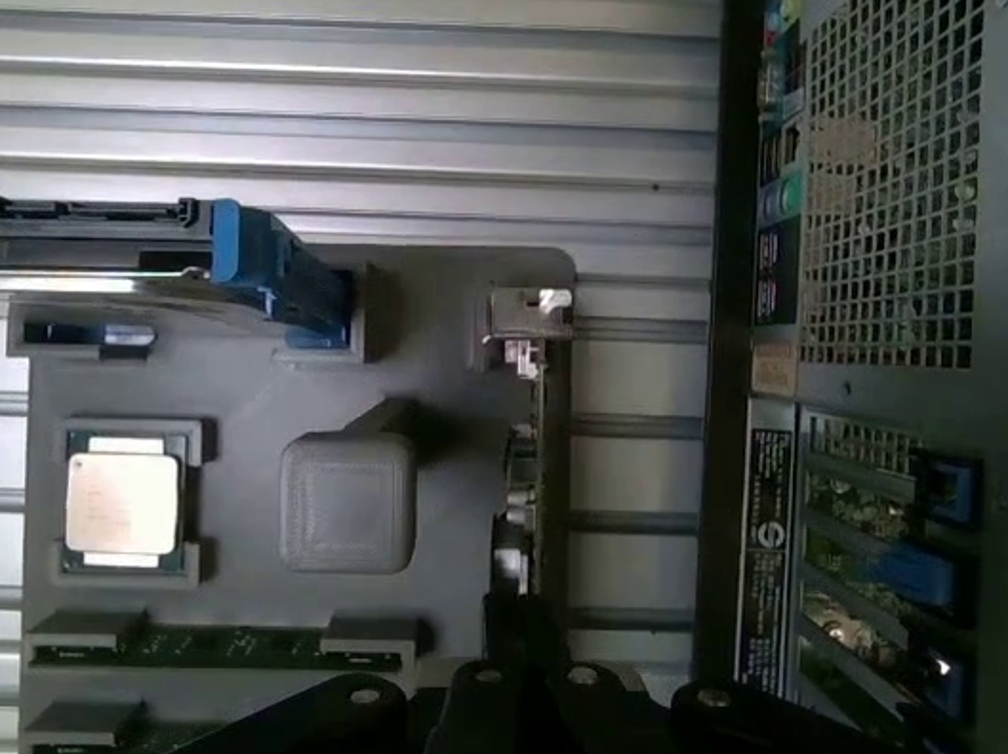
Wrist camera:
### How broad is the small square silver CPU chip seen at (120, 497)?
The small square silver CPU chip seen at (120, 497): about 4.3 centimeters.

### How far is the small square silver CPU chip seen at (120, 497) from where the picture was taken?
Estimated at 27.9 centimeters.

